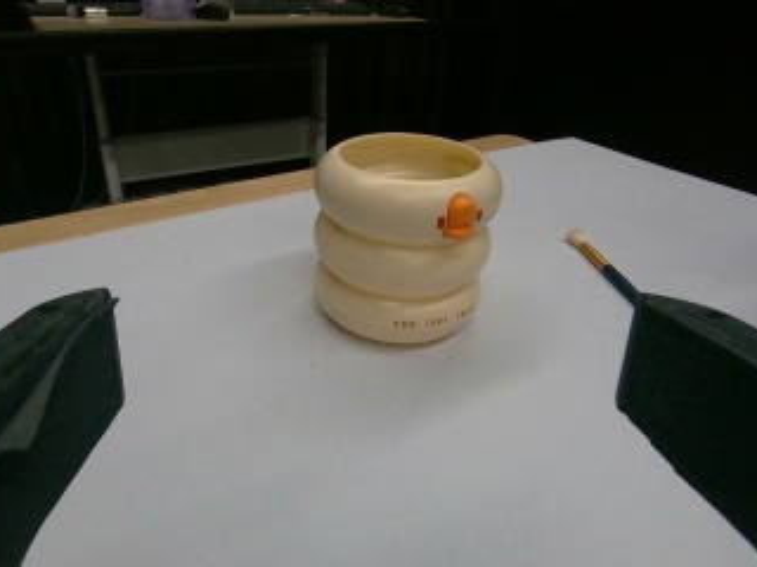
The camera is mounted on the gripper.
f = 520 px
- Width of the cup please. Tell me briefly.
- About 9.6 centimeters, judging by the image.
